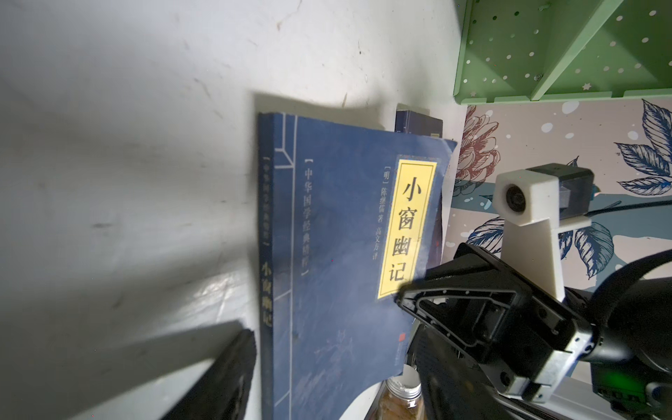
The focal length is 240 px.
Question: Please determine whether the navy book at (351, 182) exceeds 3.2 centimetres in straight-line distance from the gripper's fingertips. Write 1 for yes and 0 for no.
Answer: 1

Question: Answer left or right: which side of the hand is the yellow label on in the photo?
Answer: right

